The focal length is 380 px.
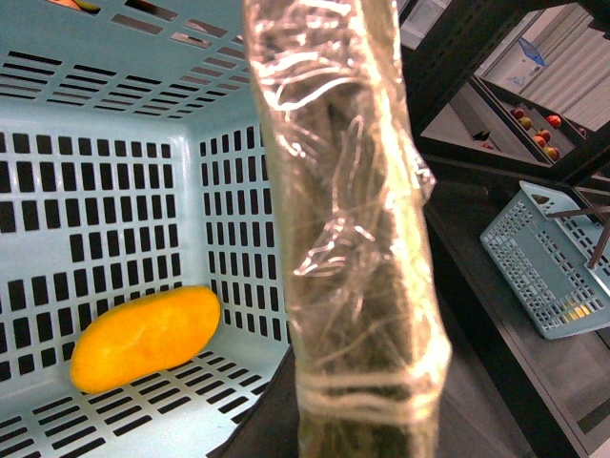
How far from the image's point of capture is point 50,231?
0.904ft

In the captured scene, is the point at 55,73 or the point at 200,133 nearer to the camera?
the point at 55,73

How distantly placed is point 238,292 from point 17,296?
0.519 ft

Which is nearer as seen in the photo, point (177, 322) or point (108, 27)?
point (108, 27)

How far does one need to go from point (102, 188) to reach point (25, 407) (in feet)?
0.541

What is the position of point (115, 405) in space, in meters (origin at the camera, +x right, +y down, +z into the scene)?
(-0.131, 0.119, 0.261)

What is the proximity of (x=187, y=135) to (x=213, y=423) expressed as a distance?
24.1 centimetres

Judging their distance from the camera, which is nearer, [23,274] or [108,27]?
[108,27]

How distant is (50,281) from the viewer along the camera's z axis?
0.910 ft

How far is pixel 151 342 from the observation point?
0.279 m

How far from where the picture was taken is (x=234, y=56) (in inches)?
8.98

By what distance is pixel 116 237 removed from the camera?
0.308 m

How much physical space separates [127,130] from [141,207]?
0.064 meters

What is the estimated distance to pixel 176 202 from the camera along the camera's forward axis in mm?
348

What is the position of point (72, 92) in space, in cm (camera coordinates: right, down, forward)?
(-15.0, -9.2, 24.5)

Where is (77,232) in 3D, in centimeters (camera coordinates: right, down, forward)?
(-17.3, -0.1, 28.8)

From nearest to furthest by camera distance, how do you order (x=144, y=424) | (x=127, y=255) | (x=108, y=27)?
(x=108, y=27), (x=144, y=424), (x=127, y=255)

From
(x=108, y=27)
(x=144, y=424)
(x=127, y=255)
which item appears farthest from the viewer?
(x=127, y=255)

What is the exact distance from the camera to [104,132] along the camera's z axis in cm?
29.8

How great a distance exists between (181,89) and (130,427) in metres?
0.224

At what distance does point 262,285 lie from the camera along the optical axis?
0.307 metres

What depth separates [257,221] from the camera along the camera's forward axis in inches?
11.78

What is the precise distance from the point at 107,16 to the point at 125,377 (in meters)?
0.226
